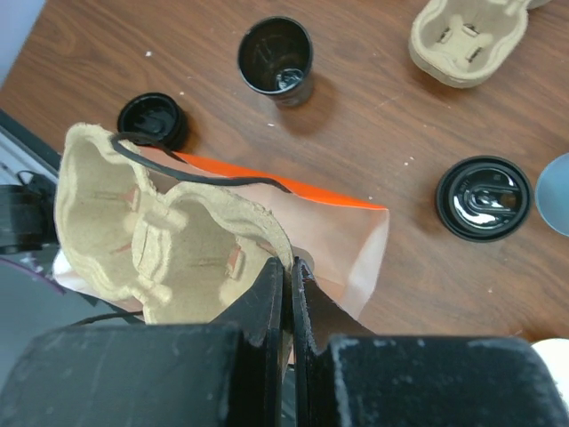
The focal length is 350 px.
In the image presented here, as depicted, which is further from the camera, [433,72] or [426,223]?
[426,223]

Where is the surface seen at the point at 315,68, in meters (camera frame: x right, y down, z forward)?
(0.033, -0.208, 0.485)

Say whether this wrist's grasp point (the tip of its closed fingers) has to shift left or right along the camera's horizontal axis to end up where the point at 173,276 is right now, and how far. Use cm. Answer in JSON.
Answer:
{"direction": "left", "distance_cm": 6.5}

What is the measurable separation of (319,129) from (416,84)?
0.139 m

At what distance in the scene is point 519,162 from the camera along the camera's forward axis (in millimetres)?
431

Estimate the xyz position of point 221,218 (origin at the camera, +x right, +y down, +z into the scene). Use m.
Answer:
(-0.032, 0.000, 0.161)

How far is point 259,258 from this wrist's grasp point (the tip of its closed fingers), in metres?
0.042

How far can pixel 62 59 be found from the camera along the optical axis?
0.575m

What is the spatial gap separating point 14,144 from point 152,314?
0.586m

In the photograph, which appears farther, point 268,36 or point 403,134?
point 403,134

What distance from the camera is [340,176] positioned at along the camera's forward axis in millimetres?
478

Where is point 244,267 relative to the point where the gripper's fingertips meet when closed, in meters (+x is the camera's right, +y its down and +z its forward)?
(-0.025, 0.009, 0.046)

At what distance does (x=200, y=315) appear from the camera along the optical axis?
205mm

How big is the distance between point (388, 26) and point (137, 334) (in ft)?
1.730

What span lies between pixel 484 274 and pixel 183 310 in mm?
387

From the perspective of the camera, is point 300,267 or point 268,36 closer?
point 300,267

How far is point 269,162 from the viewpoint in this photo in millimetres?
498

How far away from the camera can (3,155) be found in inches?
23.52

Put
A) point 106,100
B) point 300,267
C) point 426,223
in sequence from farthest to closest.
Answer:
point 106,100, point 426,223, point 300,267

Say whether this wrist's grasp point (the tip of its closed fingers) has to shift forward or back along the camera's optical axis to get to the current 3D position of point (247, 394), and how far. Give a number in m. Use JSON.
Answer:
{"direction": "back", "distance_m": 0.102}

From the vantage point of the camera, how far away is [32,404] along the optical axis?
0.096 ft

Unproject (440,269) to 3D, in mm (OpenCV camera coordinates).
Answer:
(193, 66, 451)

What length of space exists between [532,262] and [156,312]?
43.9cm

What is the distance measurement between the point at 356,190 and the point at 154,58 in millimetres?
373

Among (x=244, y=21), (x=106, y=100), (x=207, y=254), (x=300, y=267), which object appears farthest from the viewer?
(x=106, y=100)

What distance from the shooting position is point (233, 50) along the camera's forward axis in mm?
510

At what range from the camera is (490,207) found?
34.1cm
